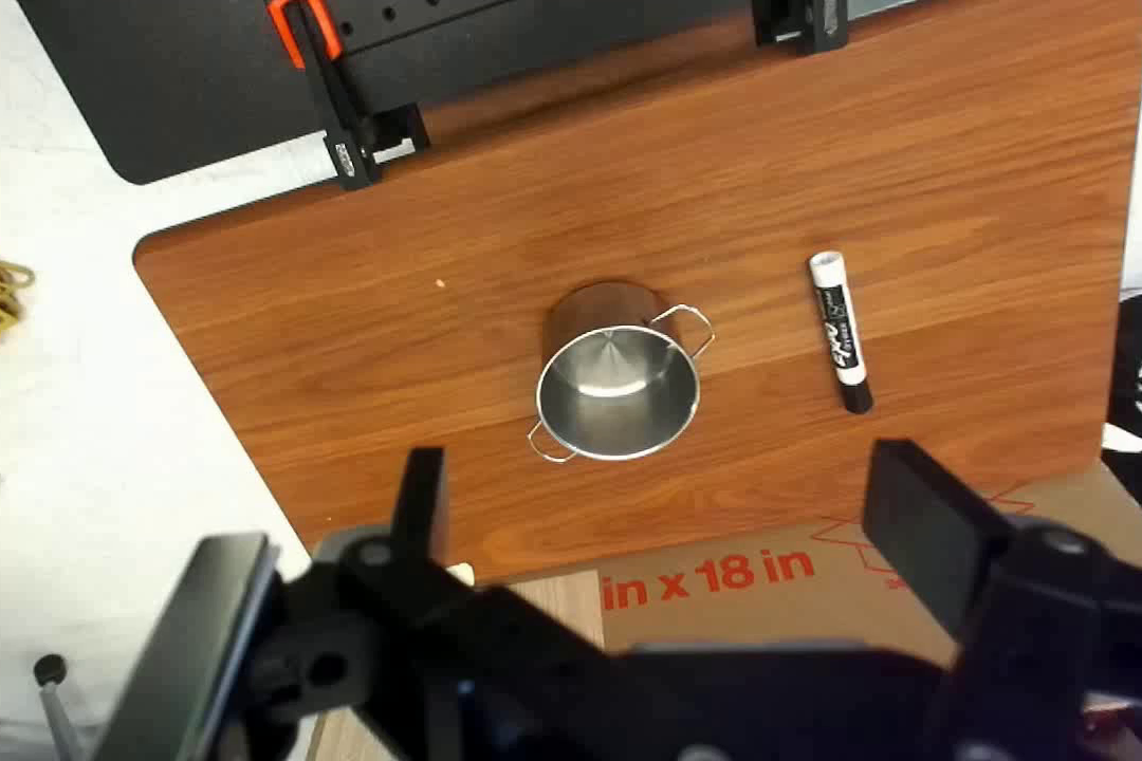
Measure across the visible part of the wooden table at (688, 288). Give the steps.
True size: about 60.7 cm
Opposite edges: (199, 371), (1125, 214)
Size in the image = sqrt((1125 - 199)^2 + (371 - 214)^2) = 939 px
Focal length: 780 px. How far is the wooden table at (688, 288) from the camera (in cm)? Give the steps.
Depth = focal length * true size / size in the image = 780 * 60.7 / 939 = 50.4 cm
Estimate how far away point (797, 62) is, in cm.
43.0
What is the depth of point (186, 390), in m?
1.517
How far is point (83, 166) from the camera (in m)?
1.295
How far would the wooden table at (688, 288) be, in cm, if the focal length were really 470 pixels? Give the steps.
Depth = focal length * true size / size in the image = 470 * 60.7 / 939 = 30.4 cm
